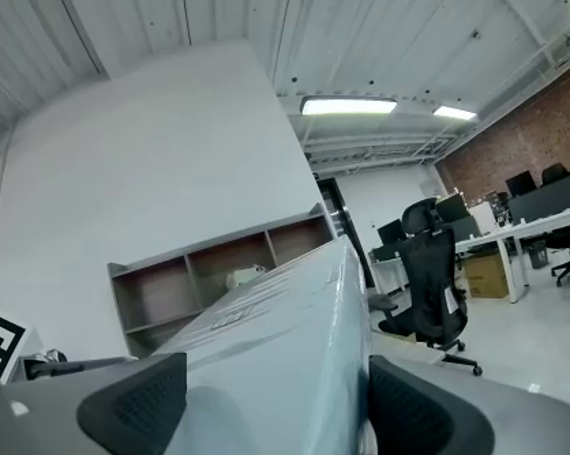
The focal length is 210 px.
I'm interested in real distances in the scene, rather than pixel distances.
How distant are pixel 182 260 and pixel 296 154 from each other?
75.3 centimetres

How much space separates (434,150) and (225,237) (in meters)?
5.604

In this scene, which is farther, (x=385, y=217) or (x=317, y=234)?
(x=385, y=217)

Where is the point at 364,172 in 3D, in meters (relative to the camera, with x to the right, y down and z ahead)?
(1.744, -1.239, 4.401)

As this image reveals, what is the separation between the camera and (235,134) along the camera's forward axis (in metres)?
1.032

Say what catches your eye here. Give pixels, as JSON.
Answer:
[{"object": "box", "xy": [278, 418]}]

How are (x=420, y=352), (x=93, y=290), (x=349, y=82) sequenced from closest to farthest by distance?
(x=420, y=352) → (x=93, y=290) → (x=349, y=82)

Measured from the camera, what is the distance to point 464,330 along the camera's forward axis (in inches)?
57.36

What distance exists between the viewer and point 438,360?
1.363 feet

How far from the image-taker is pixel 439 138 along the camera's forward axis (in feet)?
12.809

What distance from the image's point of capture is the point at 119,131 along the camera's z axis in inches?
36.51

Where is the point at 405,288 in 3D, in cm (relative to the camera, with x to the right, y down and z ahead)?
(244.1, 115.6, 369.5)

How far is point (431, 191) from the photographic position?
14.840ft

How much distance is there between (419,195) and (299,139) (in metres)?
3.402

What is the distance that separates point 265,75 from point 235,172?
80.0cm

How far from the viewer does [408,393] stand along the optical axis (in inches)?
1.88

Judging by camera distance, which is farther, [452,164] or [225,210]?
[452,164]

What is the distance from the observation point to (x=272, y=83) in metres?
1.927
